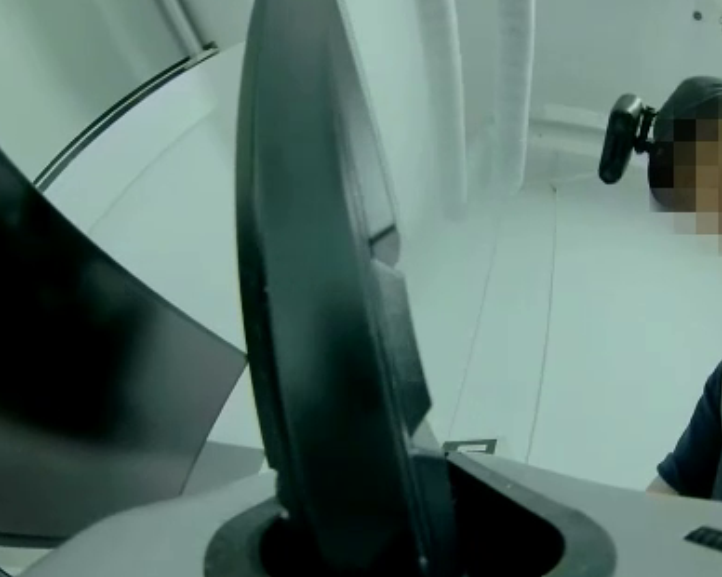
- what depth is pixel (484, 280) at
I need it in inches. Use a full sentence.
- Pixel (484, 280) appears at a camera distance of 49.0 in.
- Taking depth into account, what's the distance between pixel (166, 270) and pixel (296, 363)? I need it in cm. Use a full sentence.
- Going straight from pixel (166, 270) to pixel (296, 363) covers 63.7 cm.
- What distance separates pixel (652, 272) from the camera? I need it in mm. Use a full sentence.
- From the viewpoint of this photo, pixel (652, 272) is 986 mm away.
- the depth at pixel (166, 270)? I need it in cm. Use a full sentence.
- Measured from the camera, pixel (166, 270) is 55.9 cm away.
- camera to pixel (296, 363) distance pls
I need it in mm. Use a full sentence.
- From where the picture was taken, pixel (296, 363) is about 65 mm away.
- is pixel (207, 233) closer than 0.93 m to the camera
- yes
